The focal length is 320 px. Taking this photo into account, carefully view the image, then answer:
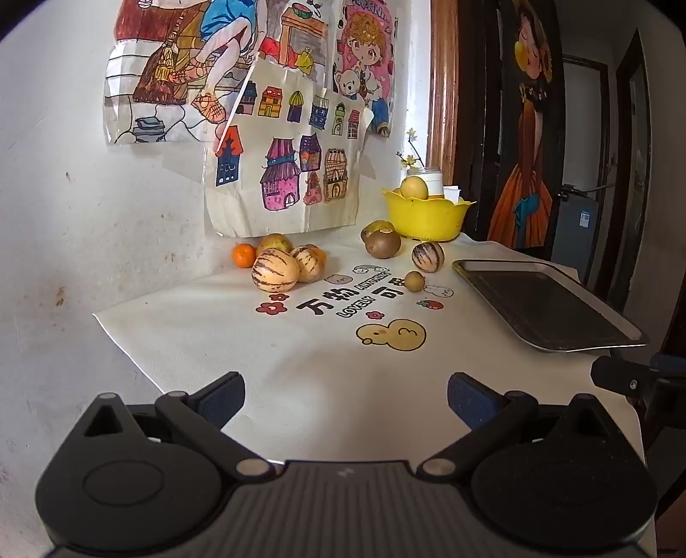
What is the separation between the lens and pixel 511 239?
3.721 feet

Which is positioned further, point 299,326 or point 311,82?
point 311,82

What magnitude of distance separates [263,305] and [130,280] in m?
0.161

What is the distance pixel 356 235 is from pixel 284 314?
40.7 cm

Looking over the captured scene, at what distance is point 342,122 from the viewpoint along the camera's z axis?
0.532m

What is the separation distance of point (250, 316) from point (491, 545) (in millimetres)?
286

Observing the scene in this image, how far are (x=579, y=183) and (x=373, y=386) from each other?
2590 millimetres

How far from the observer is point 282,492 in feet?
0.172

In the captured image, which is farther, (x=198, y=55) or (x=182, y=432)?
(x=198, y=55)

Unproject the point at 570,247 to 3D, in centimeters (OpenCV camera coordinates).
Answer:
(140.2, -30.8, 160.5)

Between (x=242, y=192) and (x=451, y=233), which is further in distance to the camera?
(x=451, y=233)

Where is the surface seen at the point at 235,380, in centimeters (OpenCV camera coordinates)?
(-4.3, 3.2, 11.6)

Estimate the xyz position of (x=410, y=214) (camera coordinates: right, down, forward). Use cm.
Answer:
(13.3, -17.1, 63.4)

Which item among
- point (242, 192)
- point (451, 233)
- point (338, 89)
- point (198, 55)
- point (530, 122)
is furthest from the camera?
point (530, 122)

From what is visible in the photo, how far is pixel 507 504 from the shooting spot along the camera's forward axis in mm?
44

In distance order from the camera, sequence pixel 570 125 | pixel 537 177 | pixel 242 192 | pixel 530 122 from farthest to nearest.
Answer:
pixel 570 125 > pixel 537 177 > pixel 530 122 > pixel 242 192

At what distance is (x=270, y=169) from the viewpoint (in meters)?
0.426

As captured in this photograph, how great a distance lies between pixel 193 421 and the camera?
73 millimetres

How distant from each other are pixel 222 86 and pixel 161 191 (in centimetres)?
15.5

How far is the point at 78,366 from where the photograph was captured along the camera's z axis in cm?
25.3

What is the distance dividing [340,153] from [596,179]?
2.374 m

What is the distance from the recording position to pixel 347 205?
2.033 feet

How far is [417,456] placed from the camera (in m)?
0.158
